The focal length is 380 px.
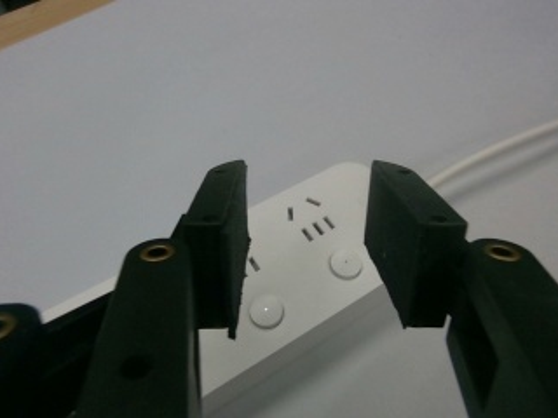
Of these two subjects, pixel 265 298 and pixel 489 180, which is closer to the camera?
pixel 265 298

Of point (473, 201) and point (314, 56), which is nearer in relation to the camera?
point (473, 201)

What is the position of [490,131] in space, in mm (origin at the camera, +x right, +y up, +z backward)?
(148, 54, -261)

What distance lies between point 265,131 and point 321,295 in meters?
0.140

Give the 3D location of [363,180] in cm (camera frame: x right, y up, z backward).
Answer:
(4.5, 1.5, -20.1)

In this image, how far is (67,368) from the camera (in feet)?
0.224

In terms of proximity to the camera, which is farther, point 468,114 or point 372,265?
point 468,114

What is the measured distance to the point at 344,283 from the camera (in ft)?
0.561

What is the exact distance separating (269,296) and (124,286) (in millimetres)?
104

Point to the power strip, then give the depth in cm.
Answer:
(297,262), 17.7 cm

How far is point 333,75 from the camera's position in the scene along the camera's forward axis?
0.991 ft

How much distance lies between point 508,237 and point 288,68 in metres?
0.204

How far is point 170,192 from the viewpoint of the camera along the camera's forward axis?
24.2 cm

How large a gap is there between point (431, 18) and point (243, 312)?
323 mm

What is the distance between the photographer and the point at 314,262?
6.97 inches

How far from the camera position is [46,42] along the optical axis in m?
0.344

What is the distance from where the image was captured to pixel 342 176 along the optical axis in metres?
0.204

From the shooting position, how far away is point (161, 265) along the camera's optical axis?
75 millimetres
